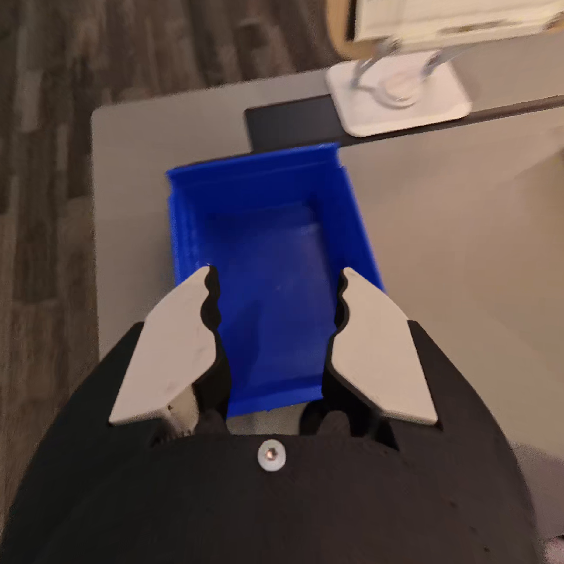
How far is the spot at (x=85, y=527) from where the picture was taken?
A) 5.7 centimetres
B) 4.0 centimetres
Answer: B) 4.0 centimetres
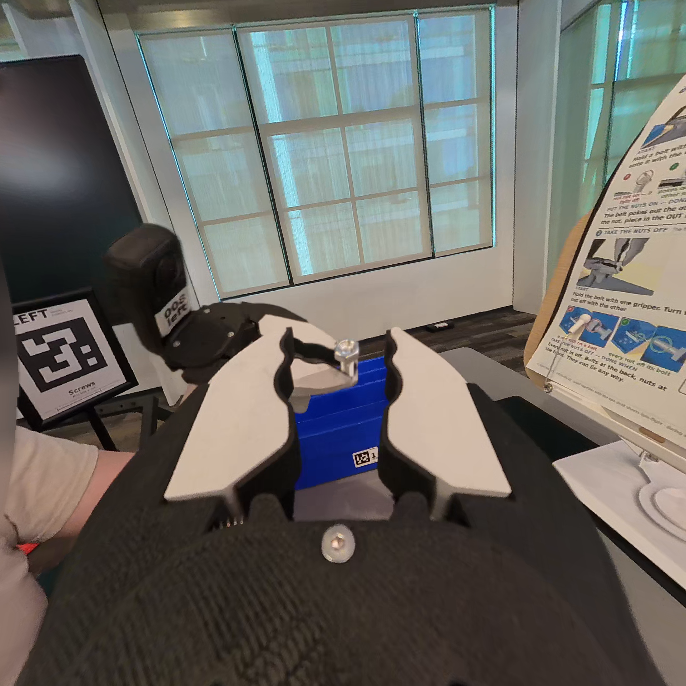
How far is the spot at (x=173, y=43) from where the picture was taken?
A) 54.2 centimetres
B) 110.1 centimetres
C) 223.5 centimetres
Answer: C) 223.5 centimetres
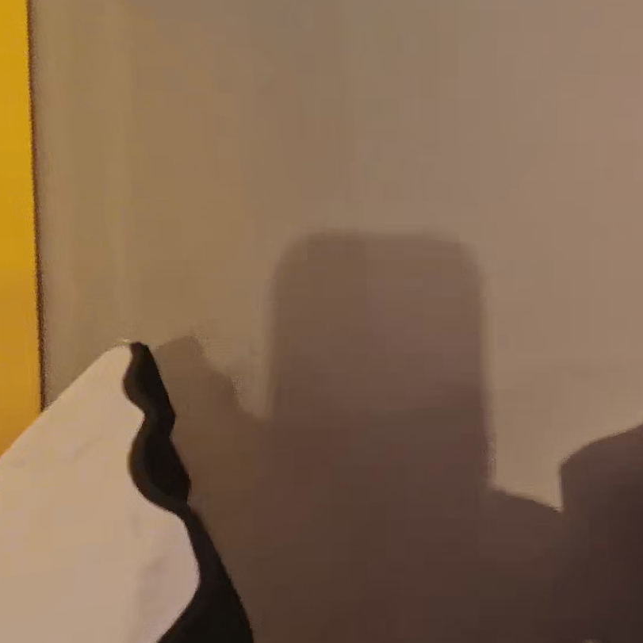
How far is the spot at (x=66, y=350) from where the picture was taken?
A) 10.2 centimetres
B) 17.2 centimetres
Answer: B) 17.2 centimetres
